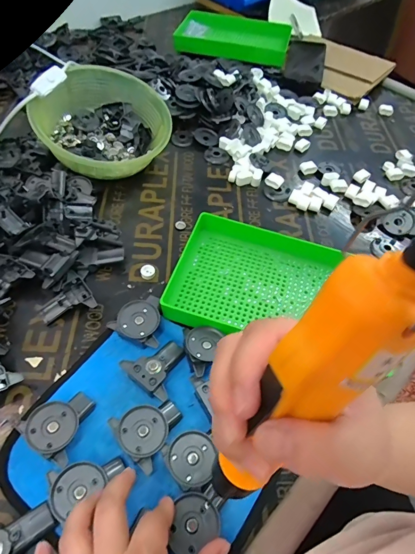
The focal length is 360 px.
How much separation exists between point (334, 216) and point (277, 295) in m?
0.18

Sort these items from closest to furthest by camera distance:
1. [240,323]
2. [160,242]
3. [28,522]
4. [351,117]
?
[28,522], [240,323], [160,242], [351,117]

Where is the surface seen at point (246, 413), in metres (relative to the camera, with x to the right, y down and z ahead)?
(0.017, 0.057, 0.151)

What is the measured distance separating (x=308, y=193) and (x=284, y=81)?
327mm

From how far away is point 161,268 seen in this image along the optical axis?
0.45 m

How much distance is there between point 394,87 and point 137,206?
2.079ft

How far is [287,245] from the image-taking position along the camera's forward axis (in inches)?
17.79

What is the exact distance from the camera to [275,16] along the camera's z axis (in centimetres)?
95.8

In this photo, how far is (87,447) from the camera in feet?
1.06

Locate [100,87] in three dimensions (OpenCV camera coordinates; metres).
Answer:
(-0.167, -0.296, 0.557)

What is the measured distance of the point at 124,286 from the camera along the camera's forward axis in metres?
0.43

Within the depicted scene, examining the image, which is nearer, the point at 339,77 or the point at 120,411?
the point at 120,411

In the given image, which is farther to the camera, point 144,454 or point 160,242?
point 160,242

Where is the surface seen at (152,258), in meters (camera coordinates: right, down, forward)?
(-0.070, -0.023, 0.458)

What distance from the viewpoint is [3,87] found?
651mm

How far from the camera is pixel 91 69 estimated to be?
21.48 inches

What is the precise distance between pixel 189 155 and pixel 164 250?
204 millimetres

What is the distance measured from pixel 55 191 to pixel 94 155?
7.9 centimetres

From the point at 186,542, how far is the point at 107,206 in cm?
40.1

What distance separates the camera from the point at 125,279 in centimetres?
43.9

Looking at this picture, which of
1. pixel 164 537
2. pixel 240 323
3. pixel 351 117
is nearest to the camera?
pixel 164 537

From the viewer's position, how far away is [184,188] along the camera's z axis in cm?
54.1

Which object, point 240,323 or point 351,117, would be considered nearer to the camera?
point 240,323
